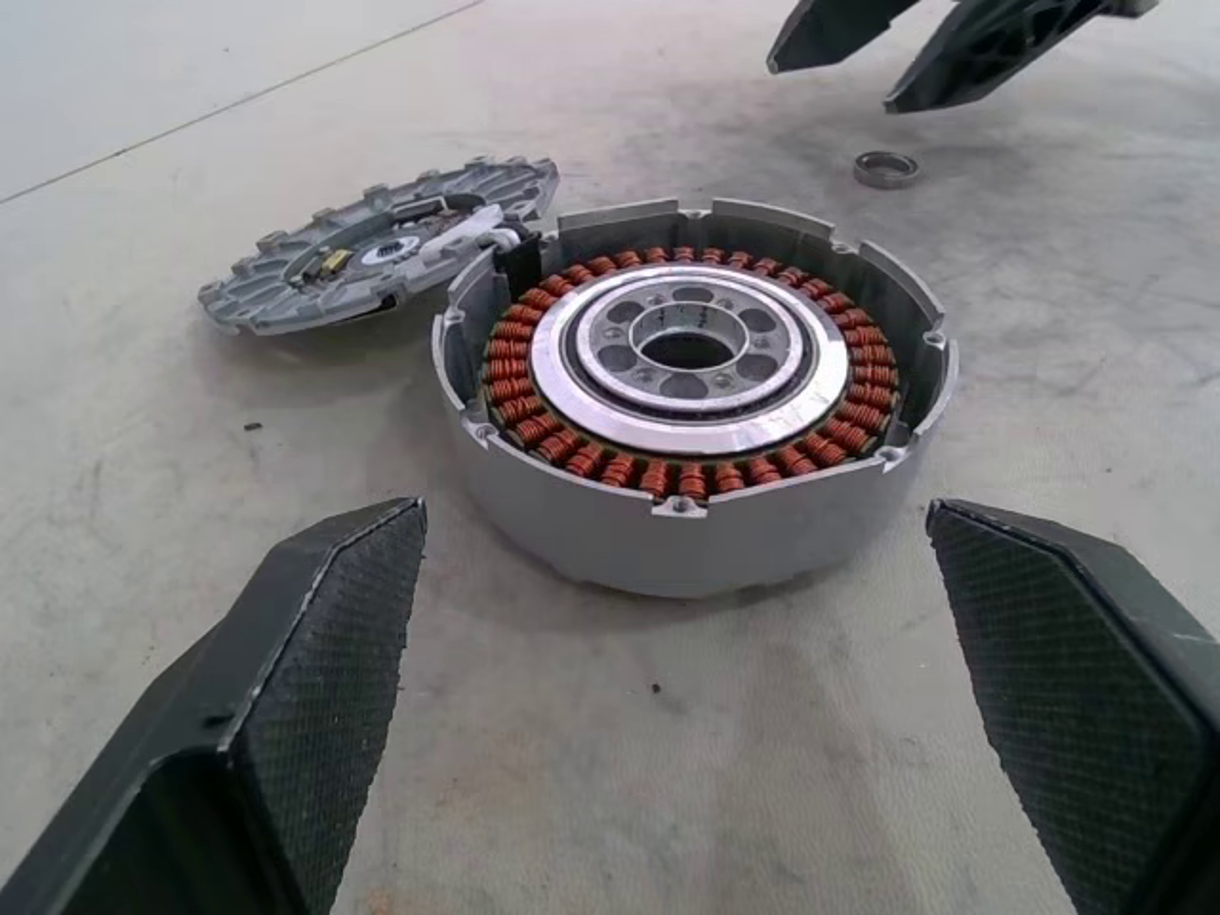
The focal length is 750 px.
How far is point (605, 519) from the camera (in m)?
0.11
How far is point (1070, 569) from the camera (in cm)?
7.0
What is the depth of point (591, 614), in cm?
12.0
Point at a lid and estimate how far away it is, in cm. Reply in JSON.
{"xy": [370, 252], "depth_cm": 17.9}
